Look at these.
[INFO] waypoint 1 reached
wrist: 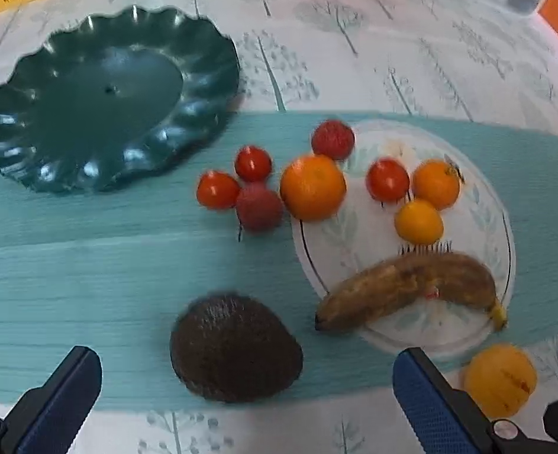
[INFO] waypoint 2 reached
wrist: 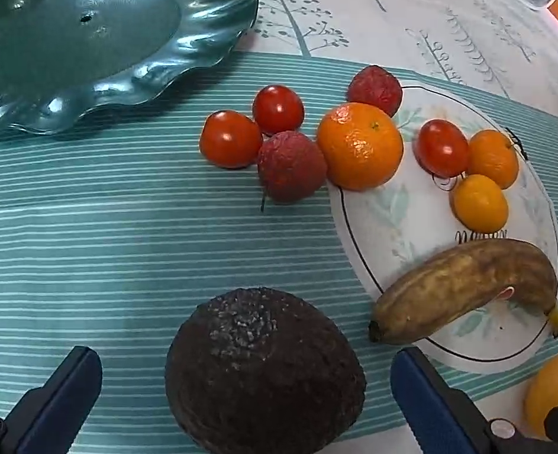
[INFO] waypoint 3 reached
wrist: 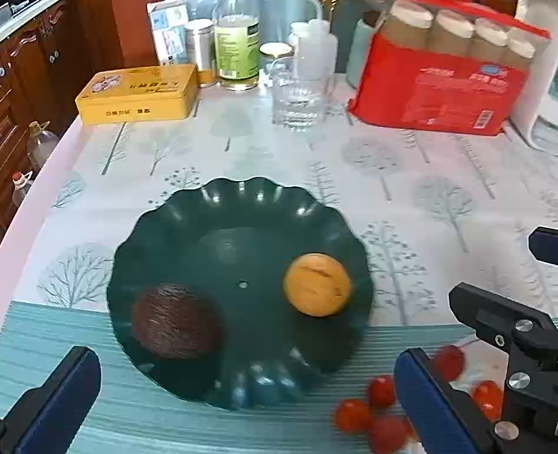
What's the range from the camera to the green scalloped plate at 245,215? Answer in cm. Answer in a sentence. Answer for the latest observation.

Relative to the camera, the green scalloped plate at 245,215 sits at a depth of 38.3 centimeters.

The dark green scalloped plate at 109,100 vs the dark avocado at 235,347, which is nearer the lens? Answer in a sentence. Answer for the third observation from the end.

Looking at the dark green scalloped plate at 109,100 and the dark avocado at 235,347, the camera sits closer to the dark avocado.

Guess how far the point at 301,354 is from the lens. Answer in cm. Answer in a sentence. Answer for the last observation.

The scene depth at the point at 301,354 is 29.0 centimeters.

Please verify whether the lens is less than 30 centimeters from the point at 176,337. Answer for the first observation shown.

Yes

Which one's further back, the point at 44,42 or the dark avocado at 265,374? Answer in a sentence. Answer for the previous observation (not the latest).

Of the pair the point at 44,42 and the dark avocado at 265,374, the one farther out is the point at 44,42.

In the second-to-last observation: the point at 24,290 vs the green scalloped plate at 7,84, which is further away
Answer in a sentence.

Comparing the point at 24,290 with the green scalloped plate at 7,84, the object at greater depth is the green scalloped plate at 7,84.

